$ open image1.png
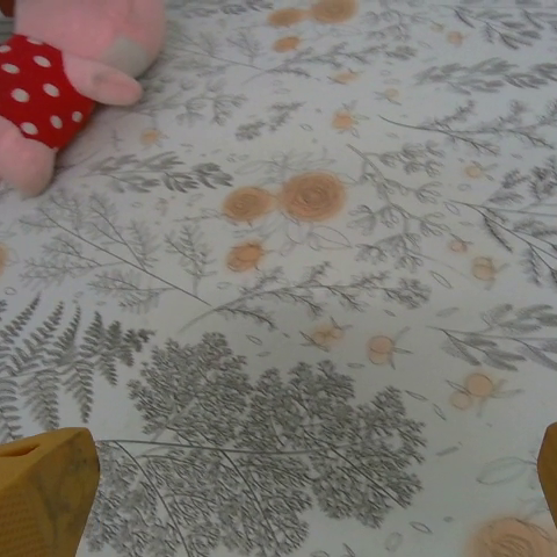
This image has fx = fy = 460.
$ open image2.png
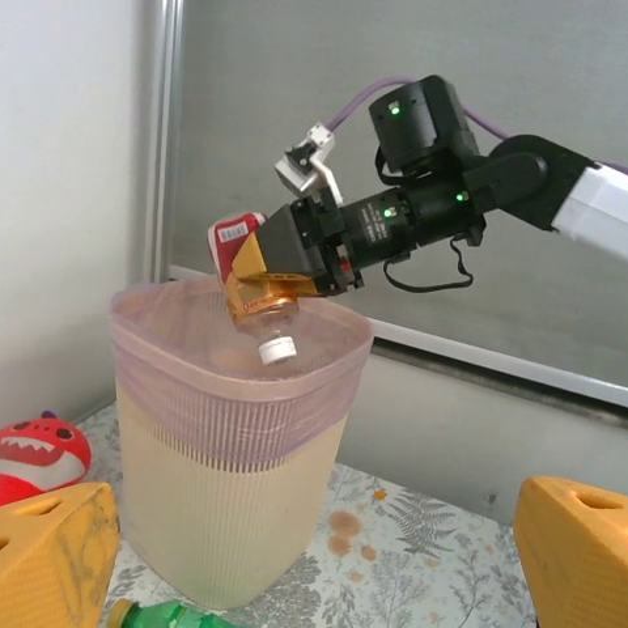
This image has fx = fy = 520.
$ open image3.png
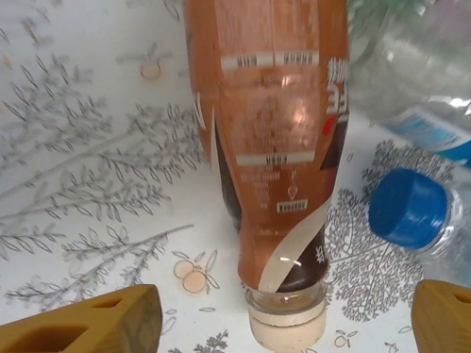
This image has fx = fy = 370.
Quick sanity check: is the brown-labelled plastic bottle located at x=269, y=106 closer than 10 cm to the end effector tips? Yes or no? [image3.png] yes
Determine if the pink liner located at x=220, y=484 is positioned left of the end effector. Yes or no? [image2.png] yes
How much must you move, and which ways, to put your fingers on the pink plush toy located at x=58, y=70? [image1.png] 17.2 cm left, then 6.8 cm up, then 26.1 cm forward
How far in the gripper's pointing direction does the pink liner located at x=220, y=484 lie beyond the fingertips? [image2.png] 29.3 cm
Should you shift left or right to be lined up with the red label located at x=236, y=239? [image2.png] left
